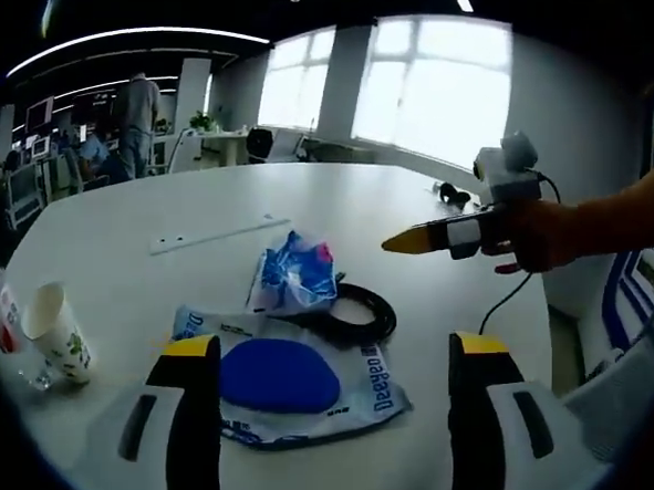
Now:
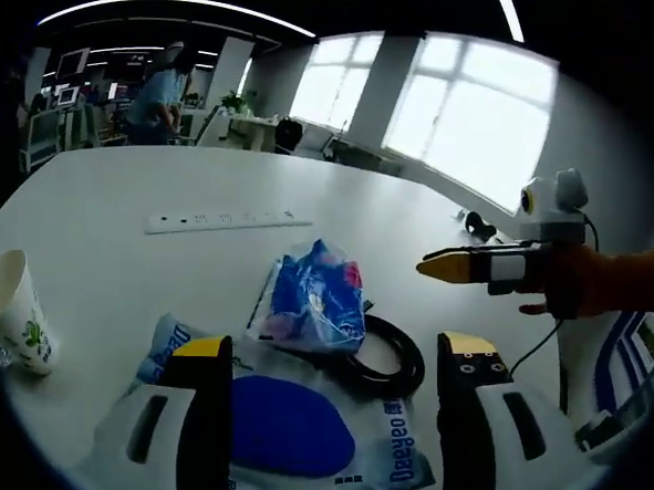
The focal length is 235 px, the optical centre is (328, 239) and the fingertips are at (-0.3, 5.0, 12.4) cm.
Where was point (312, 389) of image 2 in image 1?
[300, 343]
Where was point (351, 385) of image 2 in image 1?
[332, 337]
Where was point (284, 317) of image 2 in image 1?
[271, 292]
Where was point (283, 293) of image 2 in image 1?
[269, 277]
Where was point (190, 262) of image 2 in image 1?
[192, 269]
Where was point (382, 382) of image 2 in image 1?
[358, 331]
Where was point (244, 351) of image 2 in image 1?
[243, 323]
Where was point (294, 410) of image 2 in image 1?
[287, 359]
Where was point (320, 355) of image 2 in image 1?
[302, 315]
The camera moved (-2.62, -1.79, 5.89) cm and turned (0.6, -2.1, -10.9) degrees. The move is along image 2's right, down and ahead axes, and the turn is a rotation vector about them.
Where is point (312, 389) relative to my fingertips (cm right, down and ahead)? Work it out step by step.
Same point in image 1: (300, 343)
Lens distortion: too large to triangulate
Depth by eye ≈ 15.3 cm
Right of the camera ≈ -1.2 cm
Down from the camera ≈ 11.6 cm
Offset = (right, down, depth) - fingertips = (-1.2, 11.6, 15.3) - (-0.3, 5.0, 12.4) = (-0.9, 6.6, 2.9) cm
Between the fingers? no
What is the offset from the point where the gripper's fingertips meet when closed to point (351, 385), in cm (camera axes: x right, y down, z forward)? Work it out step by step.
Same point in image 1: (332, 337)
Lens distortion: too large to triangulate
Depth by eye ≈ 16.7 cm
Right of the camera ≈ 1.9 cm
Down from the camera ≈ 12.2 cm
Offset = (right, down, depth) - fingertips = (1.9, 12.2, 16.7) - (-0.3, 5.0, 12.4) = (2.2, 7.2, 4.3) cm
Between the fingers? no
